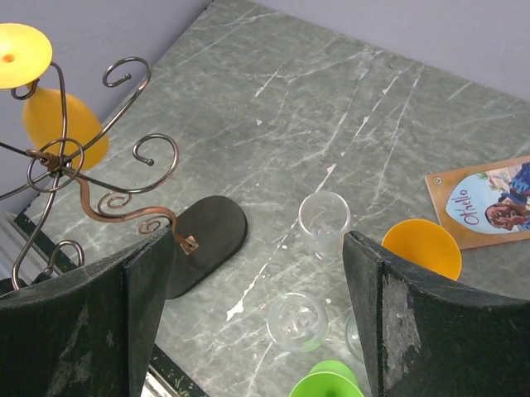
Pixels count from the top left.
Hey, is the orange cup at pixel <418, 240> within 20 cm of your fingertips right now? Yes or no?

no

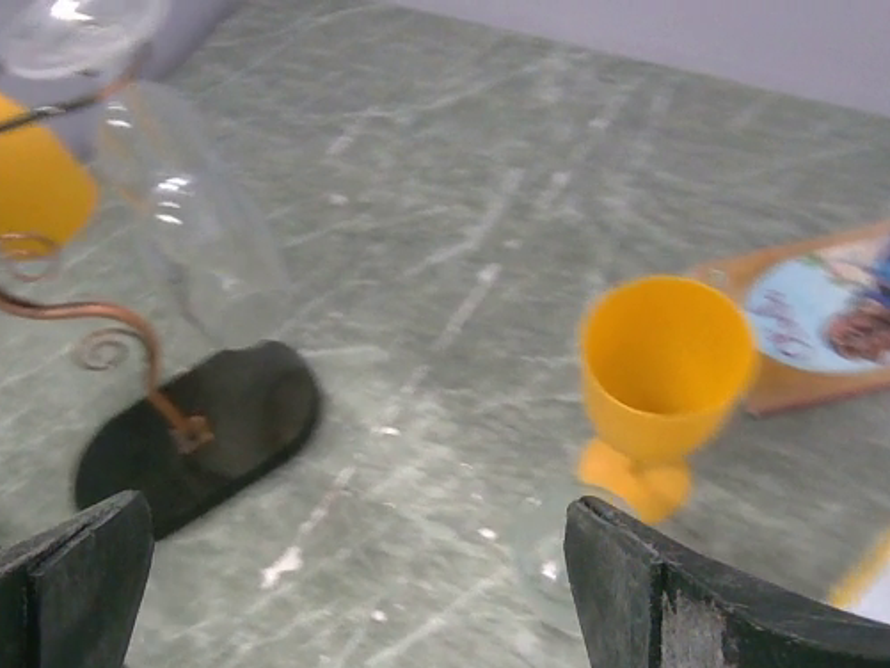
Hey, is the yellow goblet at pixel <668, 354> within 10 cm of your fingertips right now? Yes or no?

no

